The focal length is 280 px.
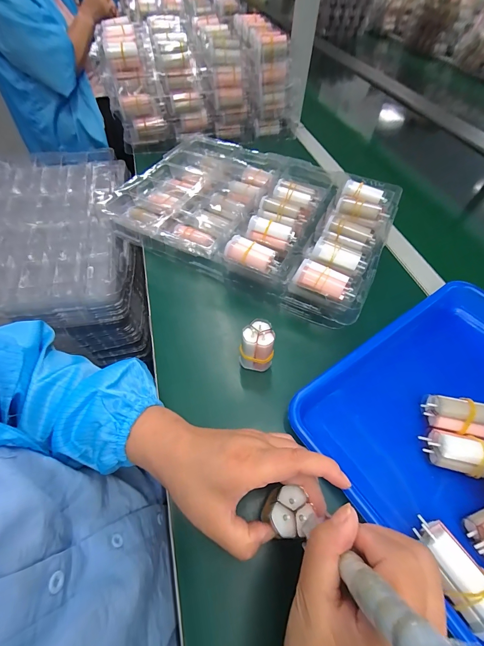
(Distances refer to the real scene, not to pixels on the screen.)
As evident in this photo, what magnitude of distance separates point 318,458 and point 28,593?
0.21m

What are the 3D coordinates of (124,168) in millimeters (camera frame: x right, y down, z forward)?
(-289, -379, 700)

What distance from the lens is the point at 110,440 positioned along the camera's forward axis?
0.25 m

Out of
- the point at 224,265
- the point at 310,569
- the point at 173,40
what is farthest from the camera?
the point at 173,40

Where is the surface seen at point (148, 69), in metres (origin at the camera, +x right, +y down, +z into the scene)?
(-0.185, -0.503, 0.565)

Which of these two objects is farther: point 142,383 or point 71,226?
point 71,226

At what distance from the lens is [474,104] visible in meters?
1.22

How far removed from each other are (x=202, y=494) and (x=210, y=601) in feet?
0.43

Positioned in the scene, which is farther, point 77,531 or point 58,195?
point 58,195

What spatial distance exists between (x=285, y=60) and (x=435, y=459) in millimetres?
764

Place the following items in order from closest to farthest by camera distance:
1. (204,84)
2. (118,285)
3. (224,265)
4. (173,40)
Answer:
(224,265)
(118,285)
(173,40)
(204,84)

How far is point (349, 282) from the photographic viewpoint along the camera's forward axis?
349 millimetres

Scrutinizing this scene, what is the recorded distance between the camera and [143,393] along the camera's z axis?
29.8 centimetres

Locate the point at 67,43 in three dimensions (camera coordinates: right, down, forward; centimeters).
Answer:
(-57.8, -92.7, 94.5)

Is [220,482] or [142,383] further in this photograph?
[142,383]

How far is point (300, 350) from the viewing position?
39.5 cm

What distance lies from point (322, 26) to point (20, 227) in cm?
177.7

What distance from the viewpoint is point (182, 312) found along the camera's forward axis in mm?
417

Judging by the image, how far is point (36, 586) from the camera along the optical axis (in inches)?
7.39

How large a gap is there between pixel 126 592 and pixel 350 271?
0.40 meters

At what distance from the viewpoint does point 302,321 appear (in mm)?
404

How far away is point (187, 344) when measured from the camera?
37.9 cm

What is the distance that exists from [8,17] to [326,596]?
1475 mm
